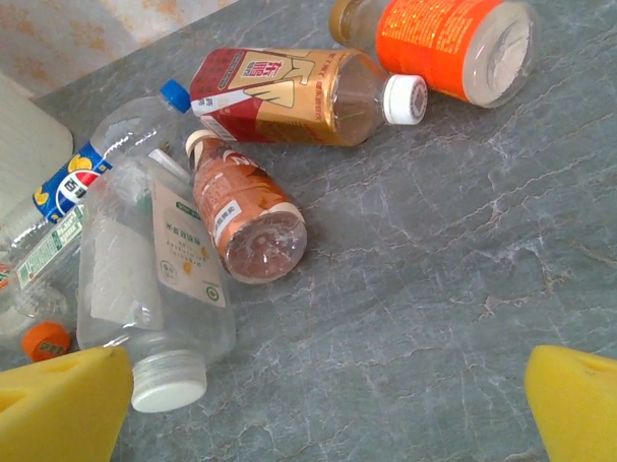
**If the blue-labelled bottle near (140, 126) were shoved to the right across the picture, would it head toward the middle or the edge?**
the middle

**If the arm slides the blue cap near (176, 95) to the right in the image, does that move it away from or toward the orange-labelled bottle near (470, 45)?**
toward

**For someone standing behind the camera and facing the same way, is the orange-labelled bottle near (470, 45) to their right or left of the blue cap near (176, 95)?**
right

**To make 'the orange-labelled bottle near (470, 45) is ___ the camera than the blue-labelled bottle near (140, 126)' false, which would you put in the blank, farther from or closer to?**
farther from

